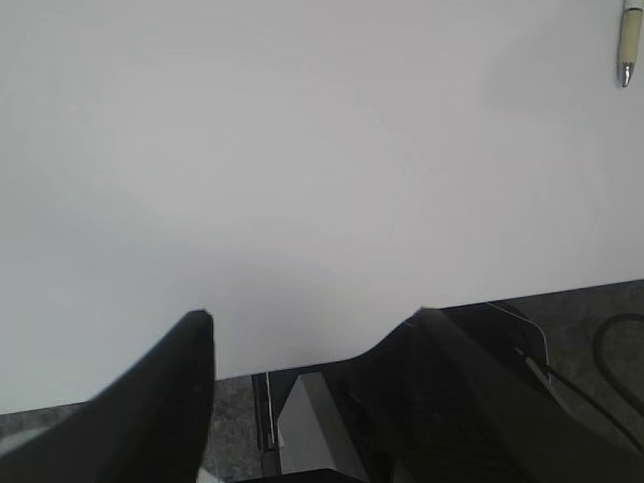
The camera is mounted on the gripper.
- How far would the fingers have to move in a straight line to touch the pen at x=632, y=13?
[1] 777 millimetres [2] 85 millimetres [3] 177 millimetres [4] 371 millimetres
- [4]
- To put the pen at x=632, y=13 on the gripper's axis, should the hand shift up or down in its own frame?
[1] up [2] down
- [1]
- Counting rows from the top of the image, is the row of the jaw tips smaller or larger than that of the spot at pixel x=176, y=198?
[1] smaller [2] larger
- [2]
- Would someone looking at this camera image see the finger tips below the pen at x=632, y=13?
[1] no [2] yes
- [2]
